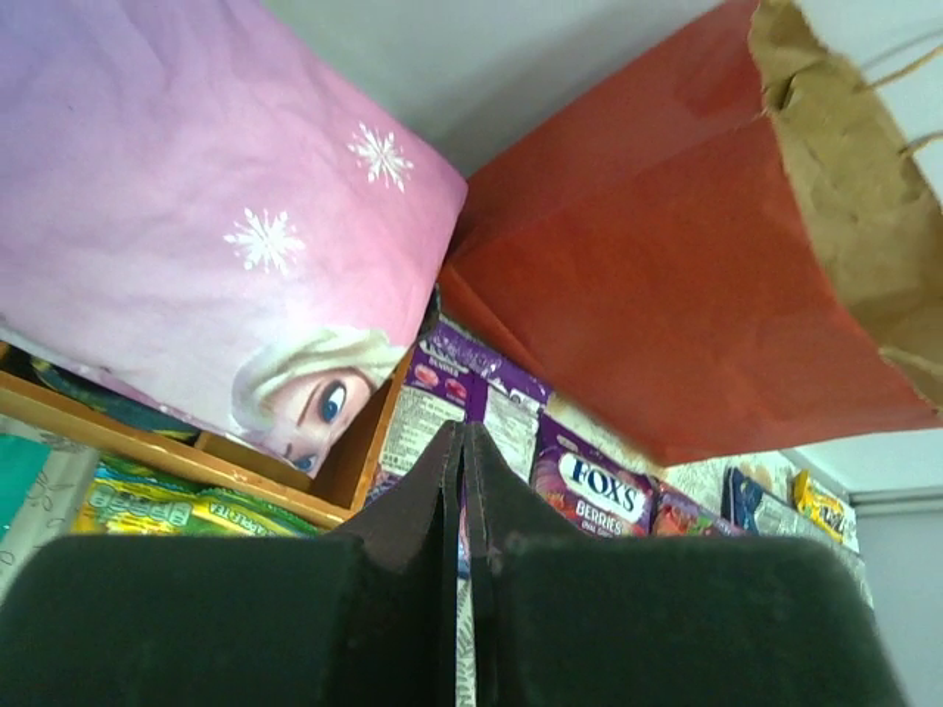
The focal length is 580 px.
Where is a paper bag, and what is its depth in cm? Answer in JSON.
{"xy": [637, 258], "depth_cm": 29.4}
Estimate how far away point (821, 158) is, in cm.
40.2
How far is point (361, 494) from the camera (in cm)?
30.5
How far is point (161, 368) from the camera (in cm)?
22.9
